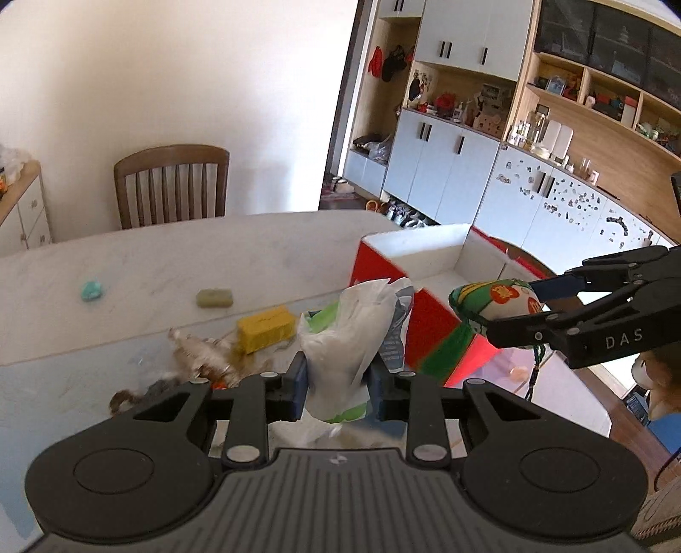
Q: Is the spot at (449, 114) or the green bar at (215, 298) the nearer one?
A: green bar at (215, 298)
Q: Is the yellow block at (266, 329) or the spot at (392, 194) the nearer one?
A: yellow block at (266, 329)
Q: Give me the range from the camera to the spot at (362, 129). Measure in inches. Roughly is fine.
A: 120
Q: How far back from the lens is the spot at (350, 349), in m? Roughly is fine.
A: 0.13
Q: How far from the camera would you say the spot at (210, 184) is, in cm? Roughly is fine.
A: 114
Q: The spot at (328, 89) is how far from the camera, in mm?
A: 1233
